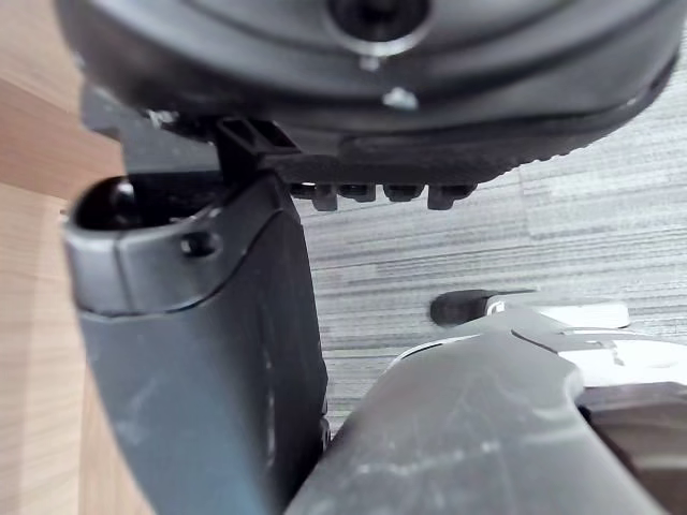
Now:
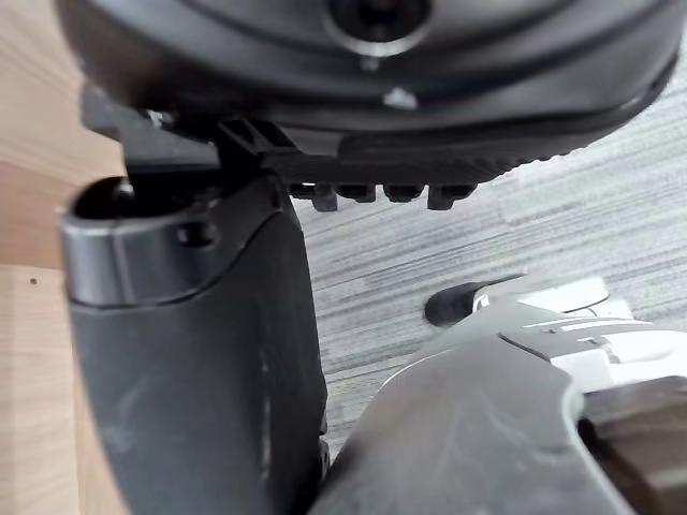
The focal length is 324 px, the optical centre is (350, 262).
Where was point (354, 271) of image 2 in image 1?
[368, 257]
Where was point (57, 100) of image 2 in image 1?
hidden
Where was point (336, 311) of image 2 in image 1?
[343, 292]
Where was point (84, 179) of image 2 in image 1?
hidden
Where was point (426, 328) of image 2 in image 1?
[429, 326]
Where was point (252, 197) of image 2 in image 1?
on the gripper
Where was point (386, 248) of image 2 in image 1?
[403, 239]
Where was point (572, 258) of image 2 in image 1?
[590, 283]
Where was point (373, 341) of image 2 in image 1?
[374, 328]
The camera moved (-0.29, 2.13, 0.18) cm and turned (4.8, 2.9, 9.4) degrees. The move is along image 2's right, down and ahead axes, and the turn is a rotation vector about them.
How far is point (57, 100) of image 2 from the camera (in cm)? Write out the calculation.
Same point in image 1: hidden, so can't triangulate
Depth ≈ 37.1 cm
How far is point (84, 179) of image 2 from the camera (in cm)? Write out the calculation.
Same point in image 1: hidden, so can't triangulate
Depth ≈ 49.9 cm
